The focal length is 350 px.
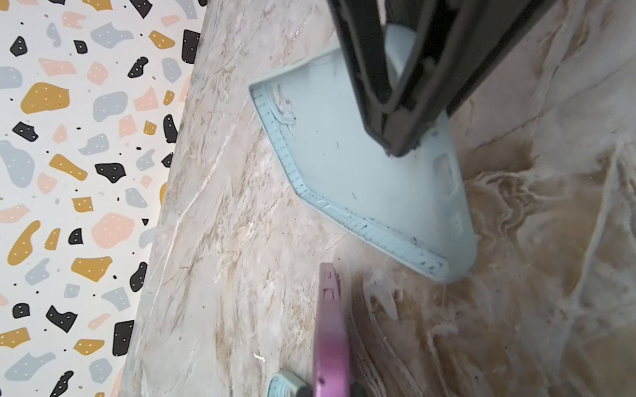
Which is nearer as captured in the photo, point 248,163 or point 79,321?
point 248,163

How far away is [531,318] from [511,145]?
0.07 m

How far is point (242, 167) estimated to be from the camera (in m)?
0.38

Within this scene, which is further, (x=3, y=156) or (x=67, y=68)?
(x=67, y=68)

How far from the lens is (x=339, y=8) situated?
0.260 feet

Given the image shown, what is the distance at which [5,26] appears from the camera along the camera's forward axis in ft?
1.68

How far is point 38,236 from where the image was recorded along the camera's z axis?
0.54 meters

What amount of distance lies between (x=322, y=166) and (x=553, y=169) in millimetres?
100

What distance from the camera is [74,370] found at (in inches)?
22.48

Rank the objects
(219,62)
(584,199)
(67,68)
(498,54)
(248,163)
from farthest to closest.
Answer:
(67,68) → (219,62) → (248,163) → (584,199) → (498,54)

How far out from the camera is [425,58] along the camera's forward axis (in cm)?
6.6

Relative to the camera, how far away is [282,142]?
0.21 metres

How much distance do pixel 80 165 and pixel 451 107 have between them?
2.070 feet

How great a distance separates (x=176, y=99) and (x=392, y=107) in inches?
25.30

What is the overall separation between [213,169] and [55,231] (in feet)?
1.01

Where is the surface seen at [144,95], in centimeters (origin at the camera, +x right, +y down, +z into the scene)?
(-29.7, -16.5, 61.5)

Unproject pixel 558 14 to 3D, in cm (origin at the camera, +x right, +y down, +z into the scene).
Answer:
(10.5, -7.4, 15.2)

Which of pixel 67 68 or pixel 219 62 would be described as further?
pixel 67 68

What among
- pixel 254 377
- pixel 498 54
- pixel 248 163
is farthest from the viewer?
pixel 248 163

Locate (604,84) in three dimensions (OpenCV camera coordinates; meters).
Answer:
(0.110, -0.041, 0.132)

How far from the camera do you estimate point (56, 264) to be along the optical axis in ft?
1.82

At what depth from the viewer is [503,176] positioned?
0.15 meters

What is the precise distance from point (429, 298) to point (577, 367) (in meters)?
0.06
